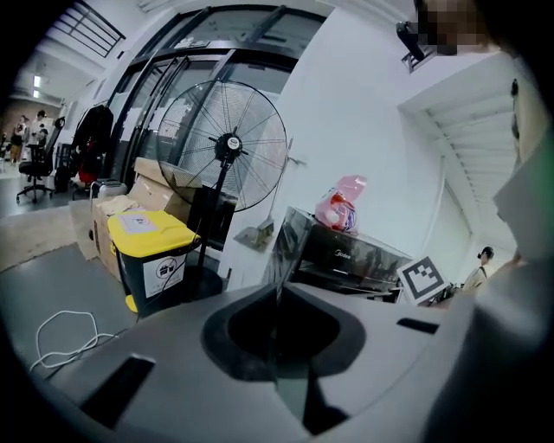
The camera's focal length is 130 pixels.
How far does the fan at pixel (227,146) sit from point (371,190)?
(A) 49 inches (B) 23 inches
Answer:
A
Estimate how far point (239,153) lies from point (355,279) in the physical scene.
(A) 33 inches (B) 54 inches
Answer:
A
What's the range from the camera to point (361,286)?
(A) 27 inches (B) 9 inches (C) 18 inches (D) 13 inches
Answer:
D
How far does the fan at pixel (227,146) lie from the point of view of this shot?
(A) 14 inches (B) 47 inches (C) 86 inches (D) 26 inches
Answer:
D
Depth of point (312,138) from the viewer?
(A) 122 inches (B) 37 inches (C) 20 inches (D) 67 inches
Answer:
B
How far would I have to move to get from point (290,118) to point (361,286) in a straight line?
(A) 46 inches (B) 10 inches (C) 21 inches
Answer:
A
